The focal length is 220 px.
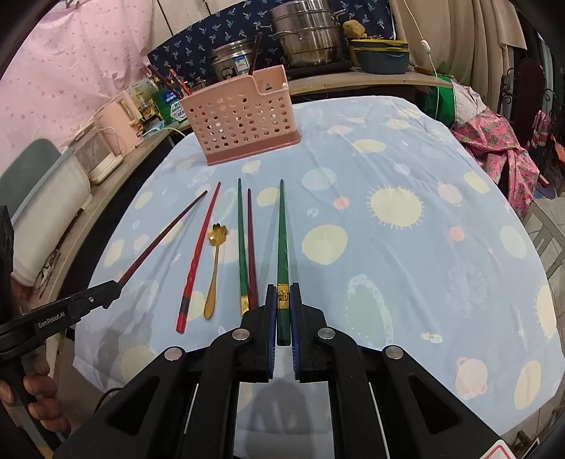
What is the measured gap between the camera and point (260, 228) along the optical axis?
9.84 inches

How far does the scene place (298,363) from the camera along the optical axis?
63 millimetres

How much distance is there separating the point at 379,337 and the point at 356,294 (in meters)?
0.042

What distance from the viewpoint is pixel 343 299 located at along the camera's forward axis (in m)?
0.174

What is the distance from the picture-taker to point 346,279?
185mm

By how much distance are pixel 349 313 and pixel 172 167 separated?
1.579ft

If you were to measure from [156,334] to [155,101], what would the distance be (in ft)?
2.886

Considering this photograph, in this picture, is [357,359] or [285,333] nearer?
[357,359]

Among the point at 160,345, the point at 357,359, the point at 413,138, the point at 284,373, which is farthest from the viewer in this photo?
the point at 413,138

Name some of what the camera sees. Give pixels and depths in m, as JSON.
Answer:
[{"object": "maroon chopstick", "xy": [251, 247], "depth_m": 0.233}]

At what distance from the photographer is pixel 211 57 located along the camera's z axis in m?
0.731

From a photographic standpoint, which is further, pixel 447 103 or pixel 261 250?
pixel 447 103

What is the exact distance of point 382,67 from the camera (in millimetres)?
563

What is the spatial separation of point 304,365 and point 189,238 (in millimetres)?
253

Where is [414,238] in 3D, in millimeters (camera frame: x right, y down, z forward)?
(129, 1, 189)

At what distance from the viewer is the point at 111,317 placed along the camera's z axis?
0.722 feet

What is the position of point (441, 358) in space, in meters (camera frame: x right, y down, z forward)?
(0.122, 0.094, 0.117)

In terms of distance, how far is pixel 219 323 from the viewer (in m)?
0.186
